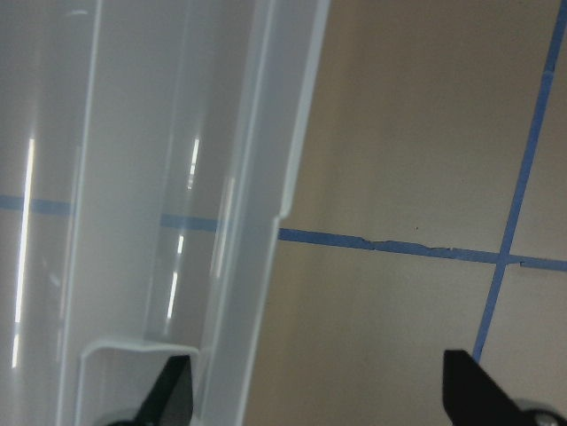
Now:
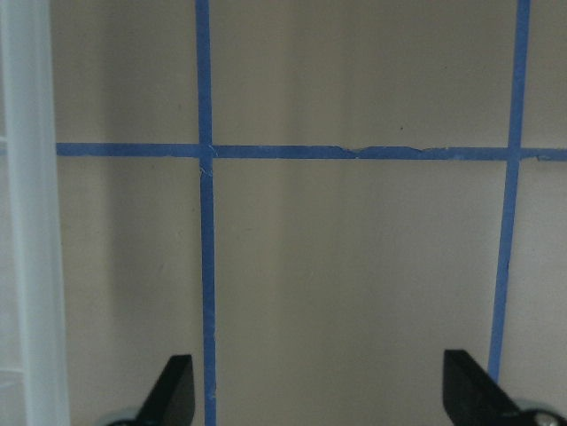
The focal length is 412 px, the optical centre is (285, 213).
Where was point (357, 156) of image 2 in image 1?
[375, 248]
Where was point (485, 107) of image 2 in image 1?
[487, 218]
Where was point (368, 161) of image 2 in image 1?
[384, 252]
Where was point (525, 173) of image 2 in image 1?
[509, 275]
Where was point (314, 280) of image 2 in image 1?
[320, 351]
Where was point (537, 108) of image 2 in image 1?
[527, 224]
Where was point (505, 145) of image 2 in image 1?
[497, 251]
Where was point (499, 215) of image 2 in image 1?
[482, 307]
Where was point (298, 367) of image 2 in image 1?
out of view
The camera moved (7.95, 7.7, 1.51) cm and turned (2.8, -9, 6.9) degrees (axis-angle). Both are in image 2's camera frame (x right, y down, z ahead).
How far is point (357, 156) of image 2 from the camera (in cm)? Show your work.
In image 1: (375, 248)
Lens distortion: small
Without the rotation = (375, 248) rotated by (-2.8, 9, -6.9) degrees = (451, 255)
Parallax in y = 255 − 156 = 99 px
Pixels from centre = 255 − 213 = 42 px
Depth = (focal length × move down − pixels from centre × move ahead) ÷ parallax = (412 × 7.7 − 42 × 1.51) ÷ 99 = (3172.4 − 63.42) ÷ 99 = 3108.98 ÷ 99 = 31.4 cm
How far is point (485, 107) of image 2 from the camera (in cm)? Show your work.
In image 1: (487, 218)
Lens distortion: small
Without the rotation = (487, 218) rotated by (-2.8, 9, -6.9) degrees = (575, 209)
Parallax in y = 209 − 107 = 102 px
Pixels from centre = 209 − 213 = -4 px
Depth = (focal length × move down − pixels from centre × move ahead) ÷ parallax = (412 × 7.7 − (-4) × 1.51) ÷ 102 = (3172.4 − (-6.04)) ÷ 102 = 3178.44 ÷ 102 = 31.2 cm
